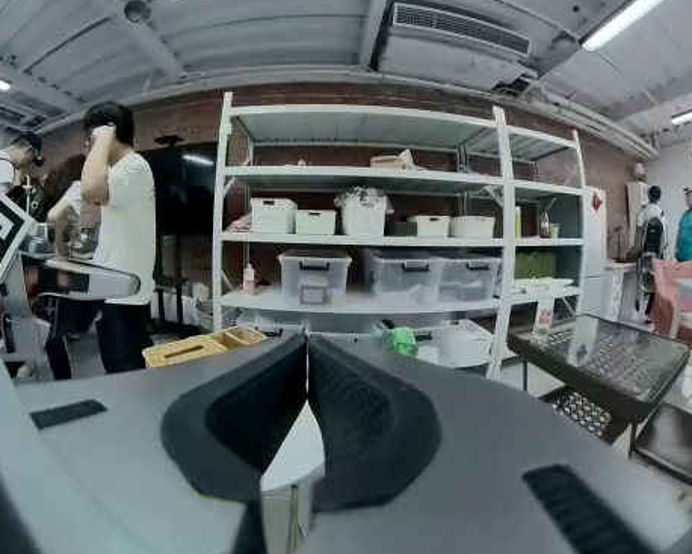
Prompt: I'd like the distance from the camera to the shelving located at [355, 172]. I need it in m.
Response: 1.23 m

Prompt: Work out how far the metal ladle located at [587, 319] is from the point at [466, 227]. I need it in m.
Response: No metal ladle in this image

